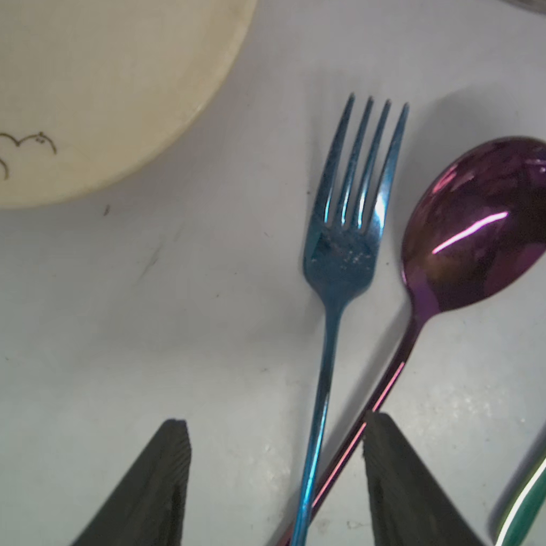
If this photo were placed immediately to the left of another photo, would the cream plate at (0,48) be closer to the join than to this photo's outer edge? Return JSON.
Answer: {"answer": "no"}
Which side edge of the image, right or left, would the cream plate at (0,48) reach first if pushed sideways along the shortest route out? Return JSON.
Answer: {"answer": "left"}
If the purple spoon at (488,218) and the blue fork at (346,229) were swept leftward together in the camera's view, which of the purple spoon at (488,218) or the blue fork at (346,229) would be at the back, liable to be bumped from behind? Return JSON.
Answer: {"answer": "the purple spoon"}
Annotating this image, I draw a line starting at the gripper and ending at the purple spoon at (488,218). Does it head right or left? Return JSON.
Answer: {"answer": "right"}
